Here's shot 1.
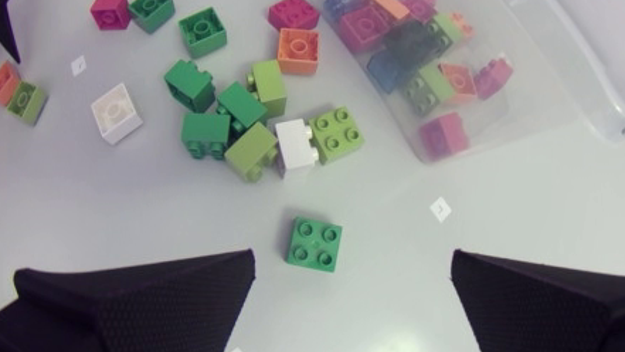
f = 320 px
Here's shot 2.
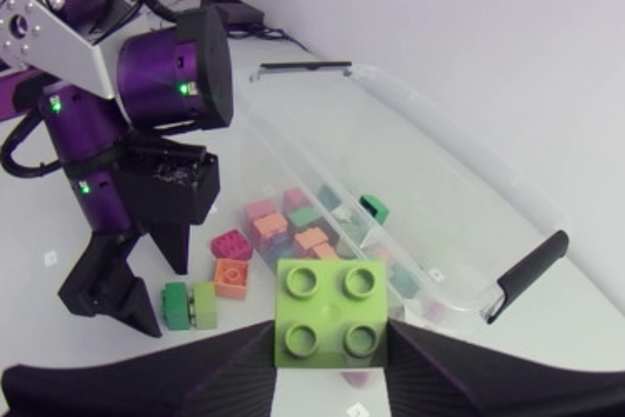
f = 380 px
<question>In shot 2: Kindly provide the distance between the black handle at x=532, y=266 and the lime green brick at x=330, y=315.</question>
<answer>~0.164 m</answer>
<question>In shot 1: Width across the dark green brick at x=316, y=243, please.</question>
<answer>Roughly 0.031 m.</answer>
